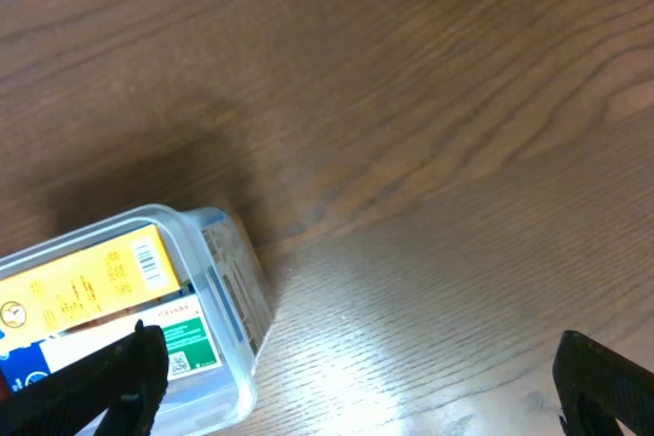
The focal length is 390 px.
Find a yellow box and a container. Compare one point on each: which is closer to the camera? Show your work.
Yellow box: pixel (114, 274), depth ≈ 21.9 cm
Container: pixel (208, 401), depth ≈ 25.5 cm
Compare the depths: 21.9 < 25.5
Answer: yellow box
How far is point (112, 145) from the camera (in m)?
0.297
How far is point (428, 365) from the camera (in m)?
0.316
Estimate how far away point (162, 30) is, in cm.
28.5
